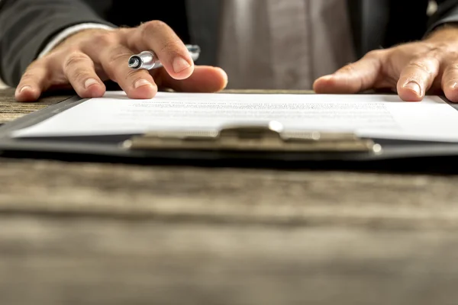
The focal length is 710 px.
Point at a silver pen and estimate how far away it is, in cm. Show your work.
Location: (154, 61)
Endpoints: (128, 63), (199, 50)
Span in the image = sqrt((199 - 128)^2 + (63 - 50)^2) = 72 px
Physical span: about 4.7 cm
Distance = focal length * physical span / span in the image = 710 * 4.7 / 72 = 46.3 cm
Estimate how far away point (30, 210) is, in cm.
26.5
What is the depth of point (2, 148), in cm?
30.3
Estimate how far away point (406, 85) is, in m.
0.417
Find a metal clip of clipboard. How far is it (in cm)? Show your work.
Location: (253, 139)
Endpoints: (125, 142), (379, 146)
Span in the image = sqrt((379 - 125)^2 + (146 - 142)^2) = 254 px
Physical span: about 10.7 cm
Distance = focal length * physical span / span in the image = 710 * 10.7 / 254 = 29.9 cm
